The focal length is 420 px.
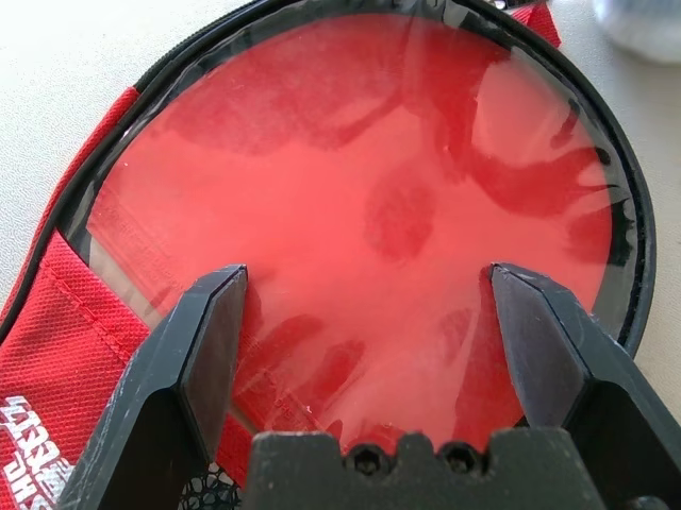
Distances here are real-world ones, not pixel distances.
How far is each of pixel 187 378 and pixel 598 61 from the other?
0.183 meters

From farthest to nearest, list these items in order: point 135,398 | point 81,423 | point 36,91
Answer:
1. point 36,91
2. point 81,423
3. point 135,398

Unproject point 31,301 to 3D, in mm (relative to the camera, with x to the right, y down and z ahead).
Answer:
(-94, 14, 129)

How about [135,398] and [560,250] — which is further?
[560,250]

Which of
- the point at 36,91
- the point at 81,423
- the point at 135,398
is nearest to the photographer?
the point at 135,398

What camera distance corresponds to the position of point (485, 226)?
132 millimetres

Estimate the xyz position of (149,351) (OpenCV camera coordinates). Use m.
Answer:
(-0.036, 0.019, 0.081)

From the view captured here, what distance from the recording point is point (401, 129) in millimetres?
142

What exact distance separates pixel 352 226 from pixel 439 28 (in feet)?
0.270

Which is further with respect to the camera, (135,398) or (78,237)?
(78,237)

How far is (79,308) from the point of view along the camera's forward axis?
12.7cm

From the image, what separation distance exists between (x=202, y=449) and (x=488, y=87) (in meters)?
0.140

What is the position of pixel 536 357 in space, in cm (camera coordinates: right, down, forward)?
(4.6, 2.3, 9.4)

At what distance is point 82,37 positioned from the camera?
169 millimetres

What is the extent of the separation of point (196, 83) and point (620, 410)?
153 mm

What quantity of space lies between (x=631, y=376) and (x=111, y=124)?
16.1 cm

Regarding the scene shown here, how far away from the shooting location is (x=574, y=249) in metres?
0.131

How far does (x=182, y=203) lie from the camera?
13.6cm

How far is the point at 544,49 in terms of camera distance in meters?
0.144

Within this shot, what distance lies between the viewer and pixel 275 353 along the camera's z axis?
0.404 feet

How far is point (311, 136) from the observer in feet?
0.472
